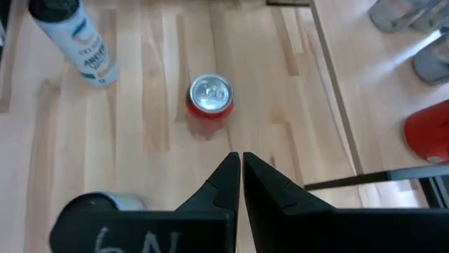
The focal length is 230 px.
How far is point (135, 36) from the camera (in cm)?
43.9
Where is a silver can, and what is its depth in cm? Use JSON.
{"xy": [393, 13], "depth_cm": 30.1}
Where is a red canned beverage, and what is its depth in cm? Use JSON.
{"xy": [209, 94], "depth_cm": 28.5}
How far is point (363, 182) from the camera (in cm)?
25.4
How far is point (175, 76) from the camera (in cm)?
42.4
